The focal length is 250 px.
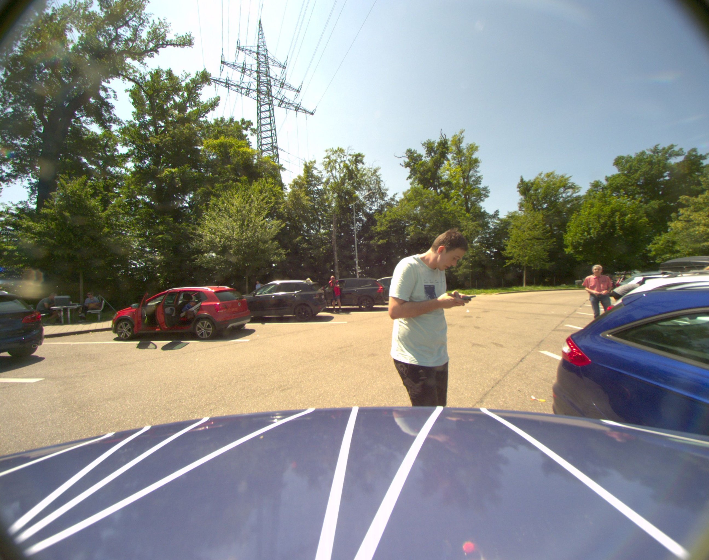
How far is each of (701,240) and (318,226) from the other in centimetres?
2822

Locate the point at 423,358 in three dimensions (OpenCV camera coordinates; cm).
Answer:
(43, 48, 159)

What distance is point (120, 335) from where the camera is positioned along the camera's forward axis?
7.10m

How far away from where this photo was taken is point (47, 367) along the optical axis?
5354 millimetres

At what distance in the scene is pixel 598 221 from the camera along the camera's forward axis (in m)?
24.3

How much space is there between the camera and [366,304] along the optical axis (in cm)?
1200

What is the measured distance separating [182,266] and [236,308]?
16534mm

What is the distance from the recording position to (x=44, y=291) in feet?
52.6

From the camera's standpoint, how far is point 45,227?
1192 centimetres

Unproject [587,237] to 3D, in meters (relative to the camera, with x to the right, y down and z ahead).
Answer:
(22.89, -4.46, 24.59)

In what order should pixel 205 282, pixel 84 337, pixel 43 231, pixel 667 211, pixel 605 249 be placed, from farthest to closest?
pixel 667 211 > pixel 605 249 > pixel 205 282 > pixel 43 231 > pixel 84 337

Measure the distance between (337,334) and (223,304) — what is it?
3457mm

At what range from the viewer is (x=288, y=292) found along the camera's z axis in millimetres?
10447

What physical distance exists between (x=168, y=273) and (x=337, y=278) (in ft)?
46.2

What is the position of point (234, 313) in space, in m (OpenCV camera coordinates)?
(-3.58, 0.89, 7.34)

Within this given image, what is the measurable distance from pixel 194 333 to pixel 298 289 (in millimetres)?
3733

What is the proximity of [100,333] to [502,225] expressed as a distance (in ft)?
134

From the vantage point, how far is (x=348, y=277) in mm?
27607

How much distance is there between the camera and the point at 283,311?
951 centimetres

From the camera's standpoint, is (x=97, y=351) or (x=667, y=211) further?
(x=667, y=211)

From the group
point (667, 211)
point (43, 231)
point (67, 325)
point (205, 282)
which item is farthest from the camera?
point (667, 211)

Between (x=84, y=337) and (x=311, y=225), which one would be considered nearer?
(x=84, y=337)

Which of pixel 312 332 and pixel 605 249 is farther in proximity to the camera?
pixel 605 249
